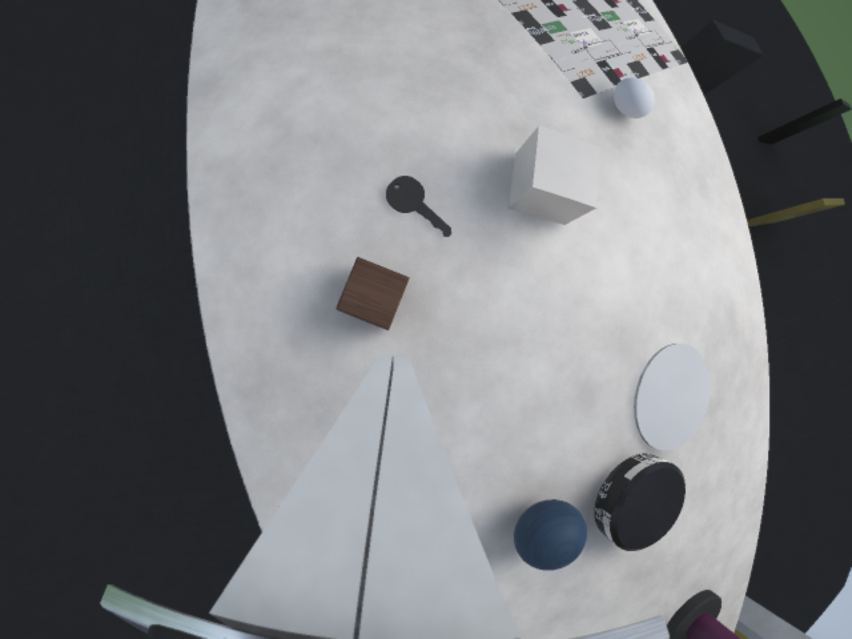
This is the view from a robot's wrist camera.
Which is the shorter reach from the fingertips, the ball at pixel (550, 534) or the can?
The ball

How far should you strafe to line up with the cube at pixel (373, 293) in cm?
Left by 2.0 cm

What's the move from fingertips to the coaster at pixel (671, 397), per gripper axis in cm?
Right by 23.2 cm, down by 12.7 cm and forward by 10.5 cm

